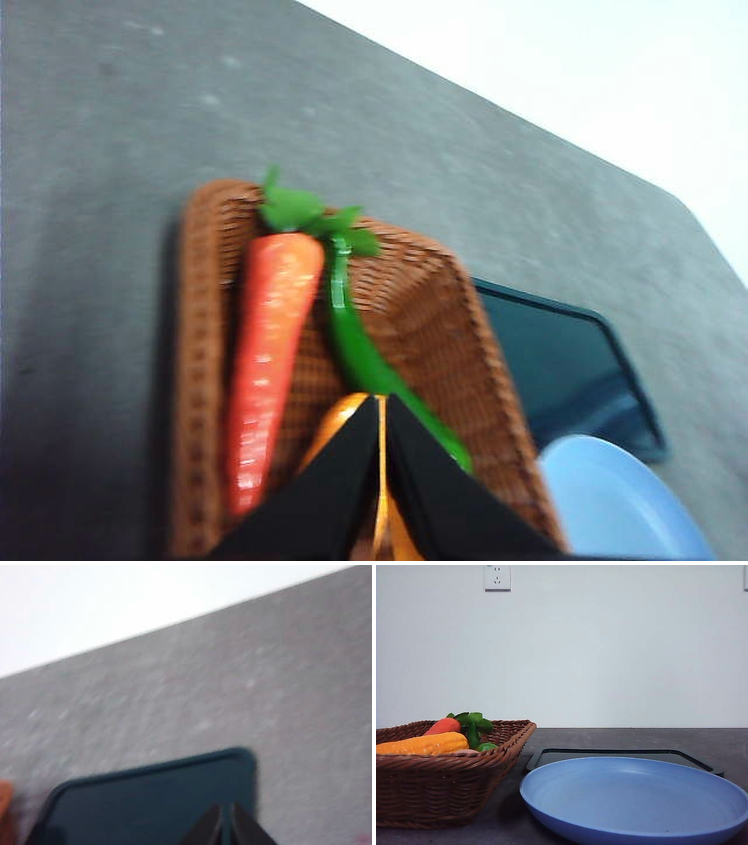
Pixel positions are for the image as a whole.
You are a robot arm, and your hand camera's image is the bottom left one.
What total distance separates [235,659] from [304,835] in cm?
32.7

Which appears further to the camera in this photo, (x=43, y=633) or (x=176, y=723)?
(x=43, y=633)

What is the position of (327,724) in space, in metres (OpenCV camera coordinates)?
(0.155, 0.021, 0.401)

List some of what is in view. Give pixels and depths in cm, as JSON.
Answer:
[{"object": "tray", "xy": [143, 826], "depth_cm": 39.2}]

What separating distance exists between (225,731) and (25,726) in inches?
15.67

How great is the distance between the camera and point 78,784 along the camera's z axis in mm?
492

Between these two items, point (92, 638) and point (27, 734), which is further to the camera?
point (92, 638)

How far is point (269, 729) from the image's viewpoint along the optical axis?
0.43 meters

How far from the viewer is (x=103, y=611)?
2.633ft

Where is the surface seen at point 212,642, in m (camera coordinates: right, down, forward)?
(0.045, -0.108, 0.658)

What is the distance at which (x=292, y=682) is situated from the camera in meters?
0.48

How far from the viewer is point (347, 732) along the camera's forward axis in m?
0.38

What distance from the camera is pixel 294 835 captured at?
319 mm

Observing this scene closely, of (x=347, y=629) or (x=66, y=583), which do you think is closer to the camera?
(x=347, y=629)

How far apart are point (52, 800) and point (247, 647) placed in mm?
355

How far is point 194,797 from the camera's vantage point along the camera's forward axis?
0.39 m

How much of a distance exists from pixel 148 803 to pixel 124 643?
466mm

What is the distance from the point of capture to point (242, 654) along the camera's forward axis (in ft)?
1.93
